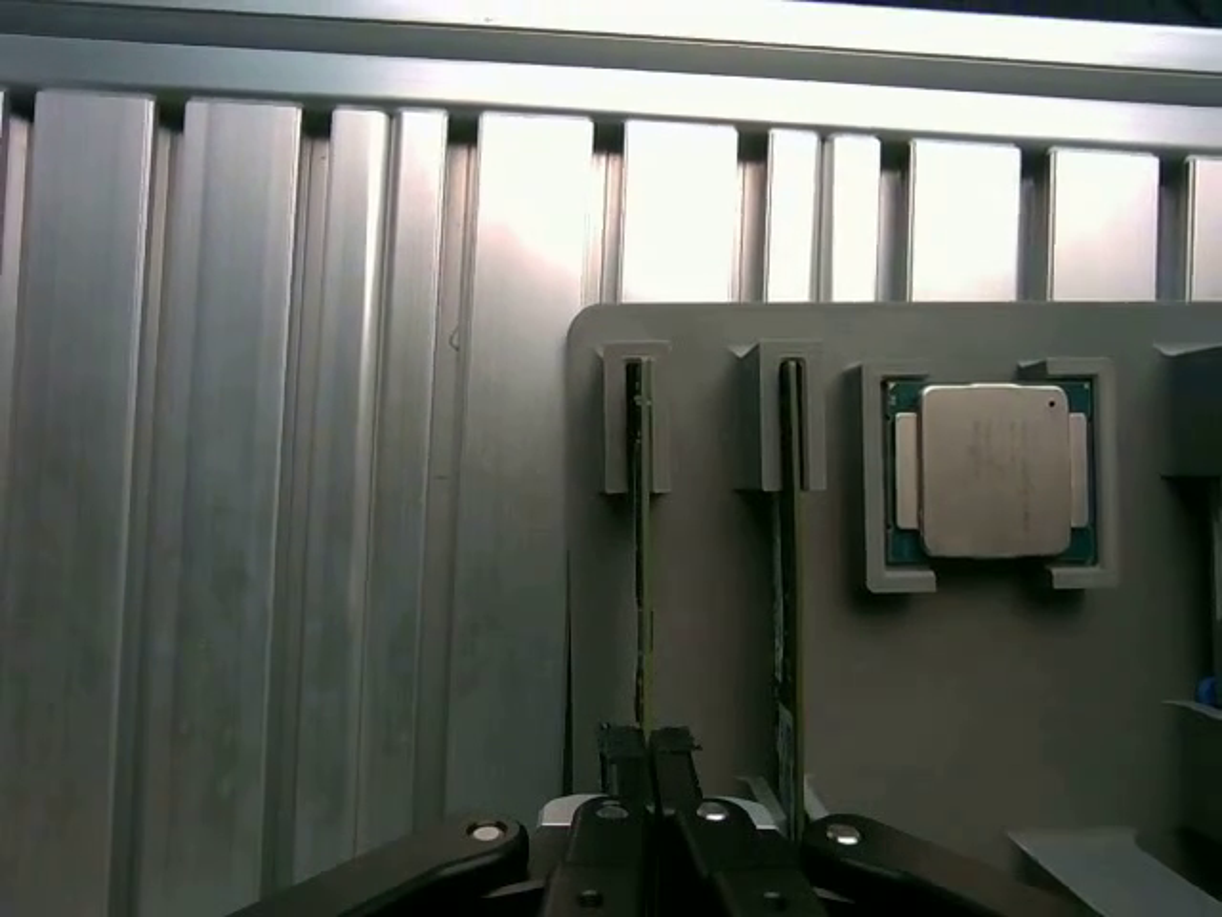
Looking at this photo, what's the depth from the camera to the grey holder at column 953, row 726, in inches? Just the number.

7.6

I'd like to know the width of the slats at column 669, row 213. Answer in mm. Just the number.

31

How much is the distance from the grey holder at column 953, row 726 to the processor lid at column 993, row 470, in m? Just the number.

0.068

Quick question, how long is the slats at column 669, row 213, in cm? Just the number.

4.9

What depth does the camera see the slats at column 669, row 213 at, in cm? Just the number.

20.5

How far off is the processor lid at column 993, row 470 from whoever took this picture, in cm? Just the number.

18.1

